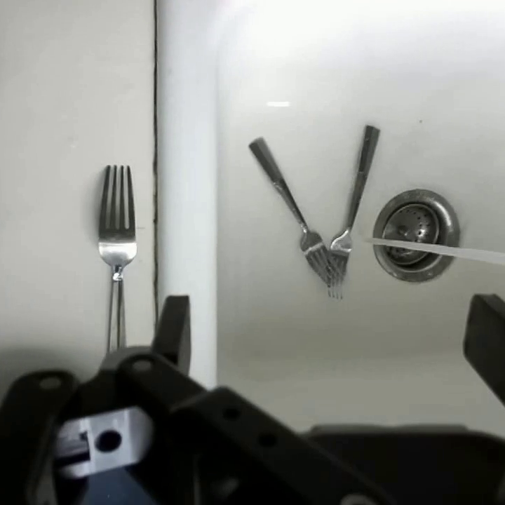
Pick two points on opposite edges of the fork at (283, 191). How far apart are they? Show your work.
Real span ≈ 18.4 cm
Endpoints: (256, 140), (332, 283)
Apparent span = sqrt((332 - 256)^2 + (283 - 140)^2) = 162 px
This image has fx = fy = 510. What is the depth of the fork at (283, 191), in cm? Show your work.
Depth = focal length * real span / apparent span = 510 * 18.4 / 162 = 57.9 cm
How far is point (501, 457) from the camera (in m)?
0.090
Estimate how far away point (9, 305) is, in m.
0.375
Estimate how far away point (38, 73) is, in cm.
36.6
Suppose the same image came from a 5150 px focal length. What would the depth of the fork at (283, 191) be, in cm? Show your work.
Depth = focal length * real span / apparent span = 5150 * 18.4 / 162 = 584.9 cm
